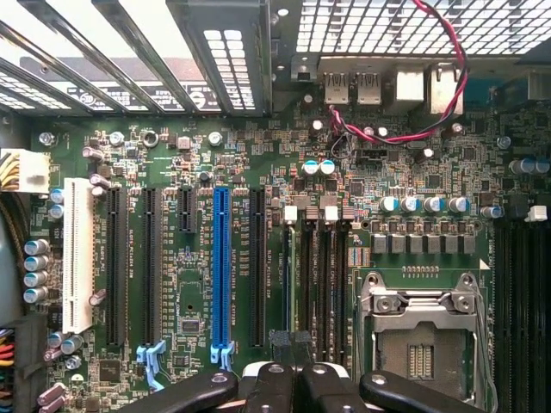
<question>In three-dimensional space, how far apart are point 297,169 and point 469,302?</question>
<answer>Straight line: 12.6 cm.</answer>
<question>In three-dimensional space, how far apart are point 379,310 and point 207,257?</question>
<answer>Straight line: 10.4 cm.</answer>
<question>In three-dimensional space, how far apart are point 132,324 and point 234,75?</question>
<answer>Straight line: 15.3 cm.</answer>
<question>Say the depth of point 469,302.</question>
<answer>Maybe 19.3 cm.</answer>
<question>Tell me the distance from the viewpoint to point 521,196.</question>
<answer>About 19.6 cm.</answer>
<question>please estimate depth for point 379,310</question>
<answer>The camera is 19.3 cm from point 379,310.</answer>
